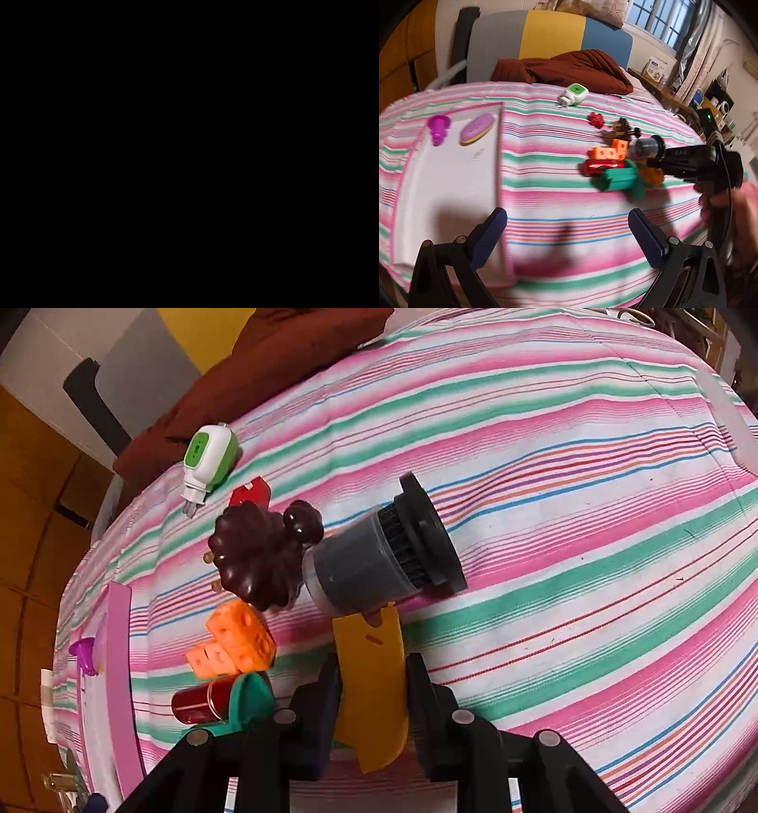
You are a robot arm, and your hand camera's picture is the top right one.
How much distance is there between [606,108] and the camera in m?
0.391

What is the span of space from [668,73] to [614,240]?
1.825 metres

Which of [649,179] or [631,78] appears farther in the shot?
[631,78]

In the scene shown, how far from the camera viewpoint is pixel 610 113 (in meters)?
0.382

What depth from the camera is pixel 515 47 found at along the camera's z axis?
631 mm

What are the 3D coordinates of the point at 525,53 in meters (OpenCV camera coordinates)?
(-0.263, -0.701, 0.681)

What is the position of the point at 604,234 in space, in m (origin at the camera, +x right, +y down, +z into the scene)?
(0.049, 0.088, 0.170)

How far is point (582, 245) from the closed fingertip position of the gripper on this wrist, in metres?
0.068

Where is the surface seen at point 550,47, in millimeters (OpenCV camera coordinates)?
(-103, -737, 680)

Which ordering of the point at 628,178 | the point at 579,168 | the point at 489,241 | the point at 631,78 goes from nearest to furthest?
1. the point at 489,241
2. the point at 628,178
3. the point at 579,168
4. the point at 631,78

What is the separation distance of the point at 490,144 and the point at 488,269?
0.188 m

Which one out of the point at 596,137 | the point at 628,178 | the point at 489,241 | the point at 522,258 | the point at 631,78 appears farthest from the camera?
the point at 631,78

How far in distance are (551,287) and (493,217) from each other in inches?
4.28

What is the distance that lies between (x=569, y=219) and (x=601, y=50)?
3.406ft

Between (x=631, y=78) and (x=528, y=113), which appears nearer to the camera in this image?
(x=528, y=113)

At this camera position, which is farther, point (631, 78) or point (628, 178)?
point (631, 78)

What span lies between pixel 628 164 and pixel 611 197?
62mm

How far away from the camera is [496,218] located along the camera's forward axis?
0.289 feet

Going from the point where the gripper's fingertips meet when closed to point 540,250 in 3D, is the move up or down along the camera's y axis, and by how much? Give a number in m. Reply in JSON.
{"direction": "down", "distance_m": 0.062}

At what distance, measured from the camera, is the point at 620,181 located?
19.9 cm

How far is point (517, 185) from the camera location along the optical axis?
0.195 meters

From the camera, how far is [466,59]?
1.972ft

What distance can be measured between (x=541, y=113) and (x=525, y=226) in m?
0.236

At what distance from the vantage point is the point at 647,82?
869mm

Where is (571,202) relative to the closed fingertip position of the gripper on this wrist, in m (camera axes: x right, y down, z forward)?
(0.006, 0.013, 0.060)

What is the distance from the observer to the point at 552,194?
19.1 cm

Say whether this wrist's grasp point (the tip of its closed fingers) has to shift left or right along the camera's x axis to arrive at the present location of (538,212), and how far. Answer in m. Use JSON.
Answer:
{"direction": "left", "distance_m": 0.035}
